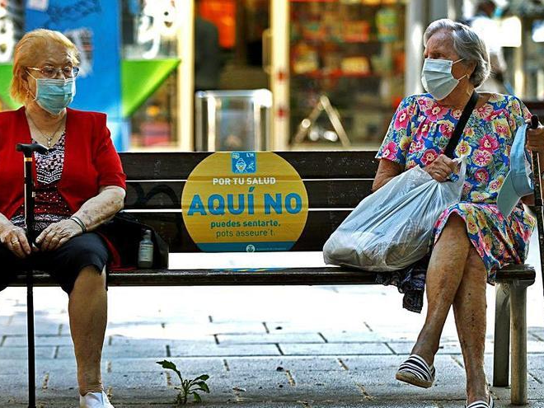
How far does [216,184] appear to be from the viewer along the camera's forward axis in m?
10.6

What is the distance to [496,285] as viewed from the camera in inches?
395

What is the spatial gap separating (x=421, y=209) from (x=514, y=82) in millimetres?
24046

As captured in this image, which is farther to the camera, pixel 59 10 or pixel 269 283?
pixel 59 10

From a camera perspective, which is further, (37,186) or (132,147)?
(132,147)

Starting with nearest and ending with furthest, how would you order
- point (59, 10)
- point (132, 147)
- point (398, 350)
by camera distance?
point (398, 350) → point (59, 10) → point (132, 147)

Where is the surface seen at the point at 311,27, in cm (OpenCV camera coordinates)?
(50, -223, 3303)

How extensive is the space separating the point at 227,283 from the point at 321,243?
128cm

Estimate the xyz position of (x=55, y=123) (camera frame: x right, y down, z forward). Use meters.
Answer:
(-0.81, -0.30, 9.78)

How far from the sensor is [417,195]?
9611mm

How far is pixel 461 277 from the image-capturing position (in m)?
9.16

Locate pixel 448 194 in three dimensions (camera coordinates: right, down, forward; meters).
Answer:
(0.65, -0.04, 9.59)

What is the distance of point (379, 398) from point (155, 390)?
2.91 ft

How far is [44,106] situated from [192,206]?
122cm

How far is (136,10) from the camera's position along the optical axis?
95.3 ft

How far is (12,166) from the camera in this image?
947 cm

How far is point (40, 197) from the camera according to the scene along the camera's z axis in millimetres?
9561

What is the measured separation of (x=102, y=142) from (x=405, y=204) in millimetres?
1152

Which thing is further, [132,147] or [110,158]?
[132,147]

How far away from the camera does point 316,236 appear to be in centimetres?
1076

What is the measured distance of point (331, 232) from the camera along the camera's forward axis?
10774mm

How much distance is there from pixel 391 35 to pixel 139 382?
23.4m

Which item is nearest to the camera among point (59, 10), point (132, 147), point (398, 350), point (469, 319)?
point (469, 319)
